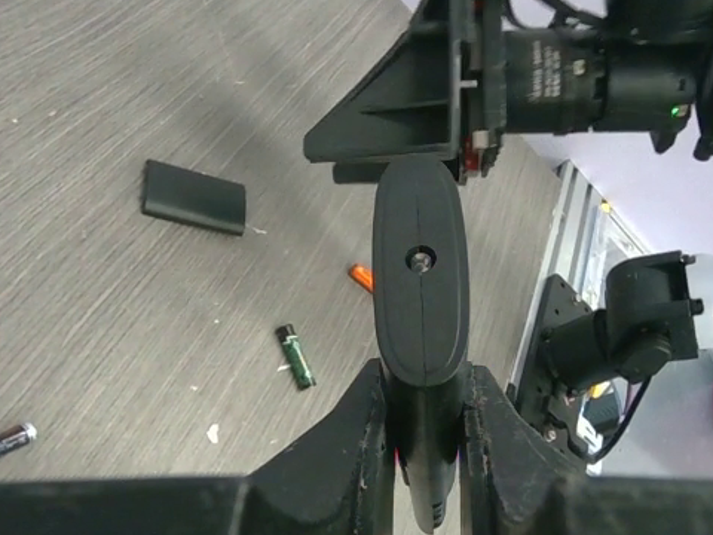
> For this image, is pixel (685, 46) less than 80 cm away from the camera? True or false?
True
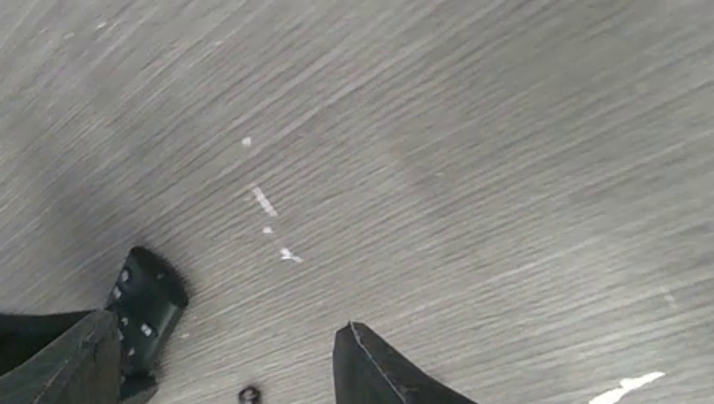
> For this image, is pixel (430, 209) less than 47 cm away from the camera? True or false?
True
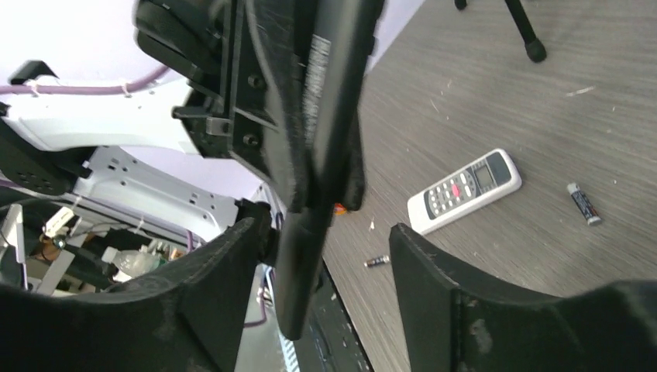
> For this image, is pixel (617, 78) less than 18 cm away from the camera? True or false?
False
